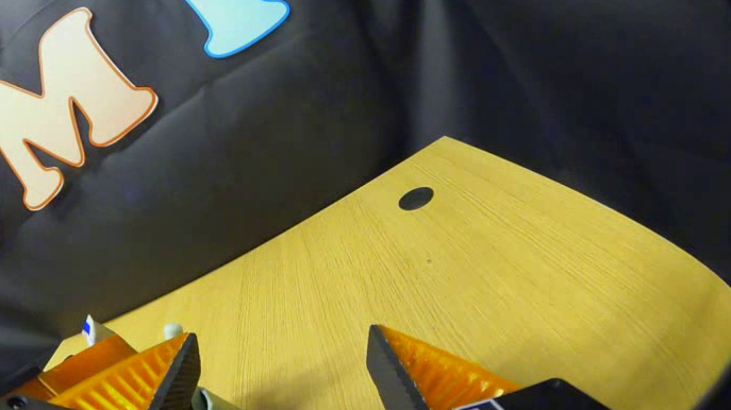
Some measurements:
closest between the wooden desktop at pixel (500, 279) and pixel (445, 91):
the wooden desktop at pixel (500, 279)
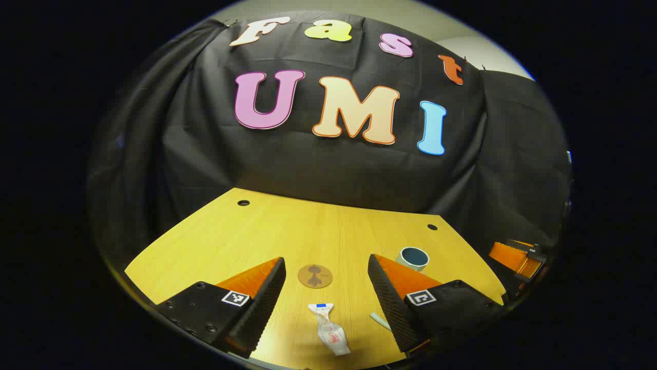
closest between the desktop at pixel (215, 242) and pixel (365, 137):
the desktop at pixel (215, 242)
